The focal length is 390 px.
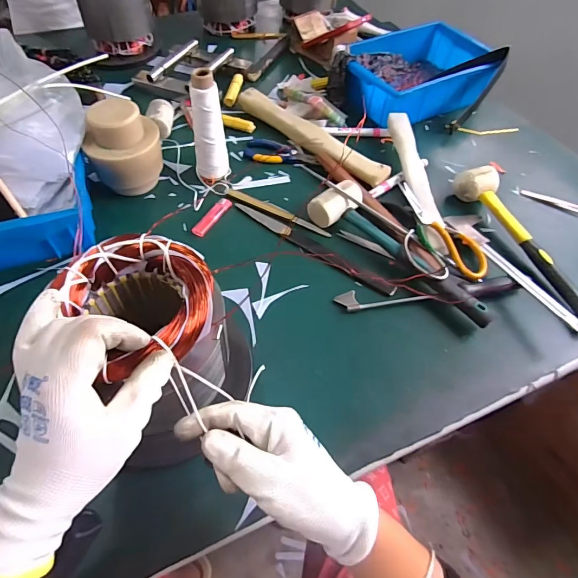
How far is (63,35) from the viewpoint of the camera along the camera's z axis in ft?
3.236

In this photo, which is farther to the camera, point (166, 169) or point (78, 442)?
point (166, 169)

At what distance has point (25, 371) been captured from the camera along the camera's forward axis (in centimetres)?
26.0

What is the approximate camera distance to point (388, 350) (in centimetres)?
49.4

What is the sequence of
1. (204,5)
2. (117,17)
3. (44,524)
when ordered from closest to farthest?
(44,524) < (117,17) < (204,5)

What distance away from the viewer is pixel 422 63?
2.972 ft

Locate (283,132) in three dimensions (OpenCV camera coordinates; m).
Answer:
(-0.011, -0.294, 0.710)

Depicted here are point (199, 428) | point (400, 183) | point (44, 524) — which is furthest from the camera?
point (400, 183)

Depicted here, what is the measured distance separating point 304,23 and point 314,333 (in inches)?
31.73

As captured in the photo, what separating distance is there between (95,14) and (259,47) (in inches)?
15.15

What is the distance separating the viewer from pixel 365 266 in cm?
55.5

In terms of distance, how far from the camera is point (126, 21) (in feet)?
2.682

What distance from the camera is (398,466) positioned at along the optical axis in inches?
45.20

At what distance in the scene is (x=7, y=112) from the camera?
46.9 centimetres

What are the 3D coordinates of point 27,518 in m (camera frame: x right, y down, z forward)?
(-0.154, 0.134, 0.230)

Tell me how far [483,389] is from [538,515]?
913 mm

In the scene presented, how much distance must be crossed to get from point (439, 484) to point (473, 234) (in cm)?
82.7

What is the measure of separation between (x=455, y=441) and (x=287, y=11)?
52.82 inches

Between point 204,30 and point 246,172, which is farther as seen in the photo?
point 204,30

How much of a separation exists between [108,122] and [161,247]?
12.07 inches

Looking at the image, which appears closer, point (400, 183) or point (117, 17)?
point (400, 183)

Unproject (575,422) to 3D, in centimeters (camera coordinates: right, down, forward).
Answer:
(64.4, 29.7, 93.0)

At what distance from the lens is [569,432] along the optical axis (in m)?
0.956
